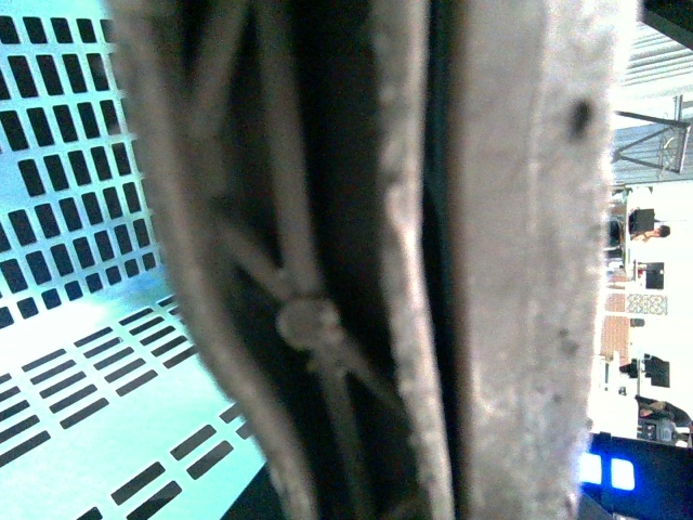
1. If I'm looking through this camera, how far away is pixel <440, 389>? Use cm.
about 5.5cm
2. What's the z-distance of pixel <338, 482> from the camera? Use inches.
about 2.4in
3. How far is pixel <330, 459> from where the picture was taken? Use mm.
about 64mm
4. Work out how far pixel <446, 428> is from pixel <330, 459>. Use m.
about 0.019m
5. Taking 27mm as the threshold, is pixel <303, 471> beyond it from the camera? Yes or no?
yes
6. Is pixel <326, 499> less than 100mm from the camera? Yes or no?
yes
